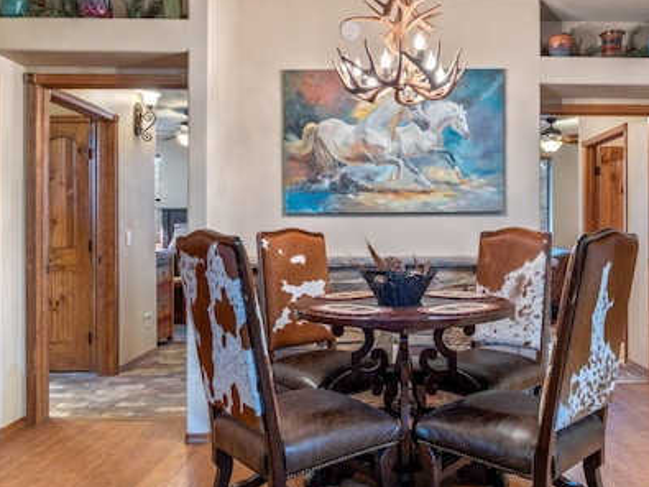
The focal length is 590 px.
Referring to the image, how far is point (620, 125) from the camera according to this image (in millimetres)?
4645

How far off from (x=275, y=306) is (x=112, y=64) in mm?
1739

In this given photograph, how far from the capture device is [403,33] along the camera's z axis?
8.37 ft

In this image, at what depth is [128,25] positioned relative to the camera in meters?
3.31

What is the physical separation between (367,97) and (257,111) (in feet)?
4.47

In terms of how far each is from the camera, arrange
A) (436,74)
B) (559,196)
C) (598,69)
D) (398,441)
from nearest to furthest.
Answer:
1. (398,441)
2. (436,74)
3. (598,69)
4. (559,196)

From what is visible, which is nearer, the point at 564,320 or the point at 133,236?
the point at 564,320

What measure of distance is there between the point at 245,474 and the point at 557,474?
1.55 m

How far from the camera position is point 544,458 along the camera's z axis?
1.75m

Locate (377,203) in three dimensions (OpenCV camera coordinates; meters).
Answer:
(0.34, -0.26, 3.80)

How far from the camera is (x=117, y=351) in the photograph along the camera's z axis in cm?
480

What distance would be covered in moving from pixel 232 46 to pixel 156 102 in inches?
93.7

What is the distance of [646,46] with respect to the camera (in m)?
4.01

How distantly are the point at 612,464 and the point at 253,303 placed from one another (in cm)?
199

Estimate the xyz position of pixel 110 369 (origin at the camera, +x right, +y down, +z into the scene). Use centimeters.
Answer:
(-160, 95, 475)

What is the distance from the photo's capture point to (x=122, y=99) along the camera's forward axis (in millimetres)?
4899

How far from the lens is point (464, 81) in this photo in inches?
145

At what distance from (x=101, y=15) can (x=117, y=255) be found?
198 cm

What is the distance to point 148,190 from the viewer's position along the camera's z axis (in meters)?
5.51

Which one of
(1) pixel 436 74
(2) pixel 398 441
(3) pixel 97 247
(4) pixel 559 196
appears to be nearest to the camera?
(2) pixel 398 441

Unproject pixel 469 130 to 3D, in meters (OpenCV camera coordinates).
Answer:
(0.93, -0.73, 3.72)

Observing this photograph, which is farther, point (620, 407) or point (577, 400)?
point (620, 407)
